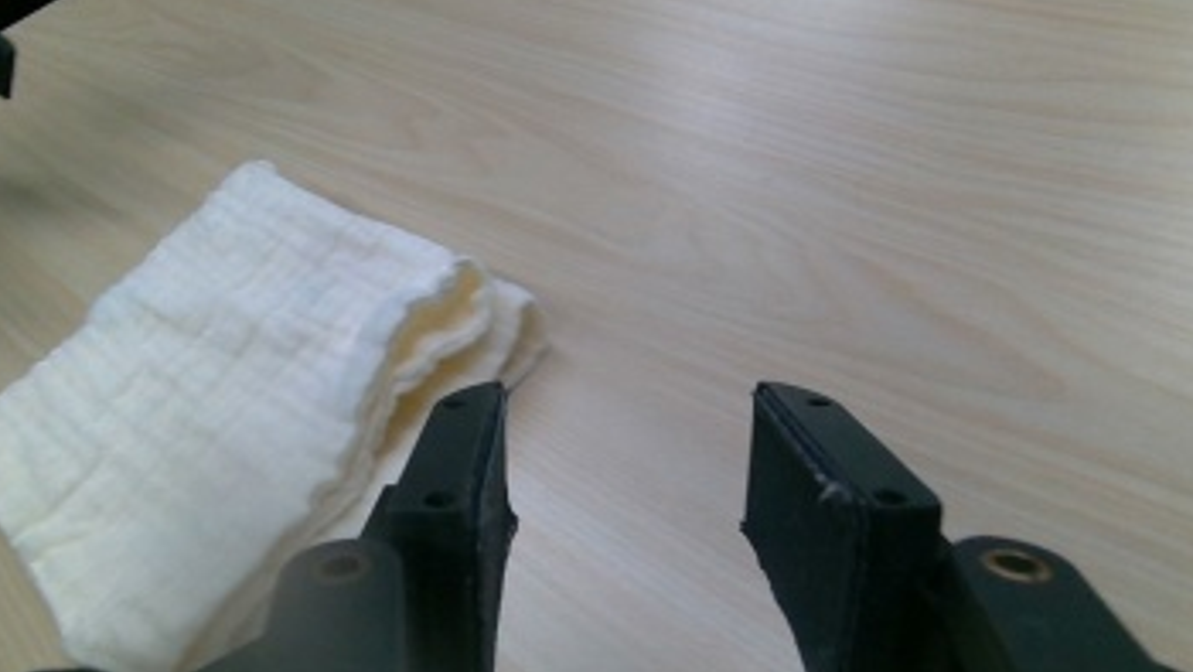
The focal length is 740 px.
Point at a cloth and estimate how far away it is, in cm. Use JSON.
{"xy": [233, 414], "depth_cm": 20.5}
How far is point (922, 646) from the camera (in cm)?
7.2
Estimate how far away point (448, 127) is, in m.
0.302
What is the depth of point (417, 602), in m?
0.073
